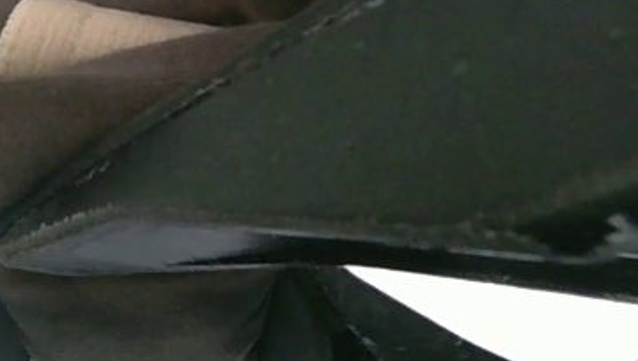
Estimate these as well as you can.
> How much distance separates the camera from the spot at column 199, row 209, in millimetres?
65 mm
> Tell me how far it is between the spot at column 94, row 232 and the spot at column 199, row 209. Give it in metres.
0.017 m
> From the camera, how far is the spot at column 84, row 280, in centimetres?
9.4 cm
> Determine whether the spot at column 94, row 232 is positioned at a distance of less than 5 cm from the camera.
no
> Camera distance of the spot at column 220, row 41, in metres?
0.074 m
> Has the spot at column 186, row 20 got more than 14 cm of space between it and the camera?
no
